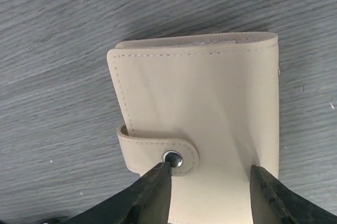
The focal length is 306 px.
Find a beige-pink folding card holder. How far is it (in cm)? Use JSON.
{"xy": [197, 99], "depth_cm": 13.0}
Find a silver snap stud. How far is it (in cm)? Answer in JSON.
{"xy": [173, 159], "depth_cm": 14.7}
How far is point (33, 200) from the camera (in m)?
0.223
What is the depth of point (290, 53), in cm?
13.8
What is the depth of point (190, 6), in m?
0.134
